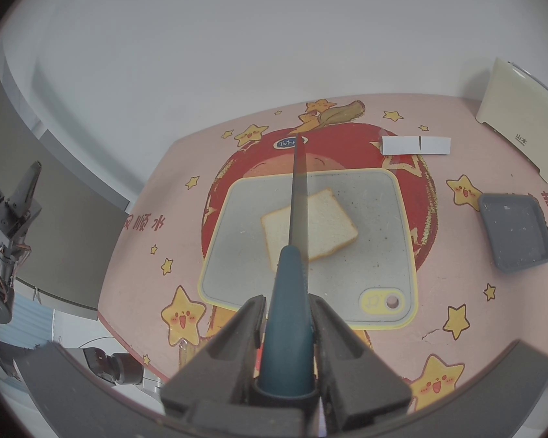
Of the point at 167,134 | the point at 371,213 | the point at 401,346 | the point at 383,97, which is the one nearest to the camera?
the point at 401,346

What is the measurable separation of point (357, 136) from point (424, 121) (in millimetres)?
154

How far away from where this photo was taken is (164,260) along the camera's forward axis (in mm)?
262

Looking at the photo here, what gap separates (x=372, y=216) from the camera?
0.179 m

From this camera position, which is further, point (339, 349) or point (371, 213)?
point (371, 213)

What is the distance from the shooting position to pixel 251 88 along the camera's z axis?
352mm

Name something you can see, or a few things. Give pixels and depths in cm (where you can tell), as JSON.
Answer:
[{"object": "dark blade", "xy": [297, 189]}, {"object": "grey square plate", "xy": [515, 231]}, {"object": "bread", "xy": [324, 225], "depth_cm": 18.6}]

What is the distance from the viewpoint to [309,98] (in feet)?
1.162

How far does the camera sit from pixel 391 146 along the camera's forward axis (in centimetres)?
19.8

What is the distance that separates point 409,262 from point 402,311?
0.164 ft

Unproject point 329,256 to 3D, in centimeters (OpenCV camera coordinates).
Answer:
(6.0, 4.2, 17.6)

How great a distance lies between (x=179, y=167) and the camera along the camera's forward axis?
403mm

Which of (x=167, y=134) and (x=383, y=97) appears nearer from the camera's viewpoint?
(x=383, y=97)

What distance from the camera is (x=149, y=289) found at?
24.5cm

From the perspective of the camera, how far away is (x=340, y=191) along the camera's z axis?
0.210 m

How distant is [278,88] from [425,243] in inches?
17.05

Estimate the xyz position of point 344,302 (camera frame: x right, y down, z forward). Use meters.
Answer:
(0.068, 0.084, 0.149)

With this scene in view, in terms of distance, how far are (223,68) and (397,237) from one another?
0.488 meters
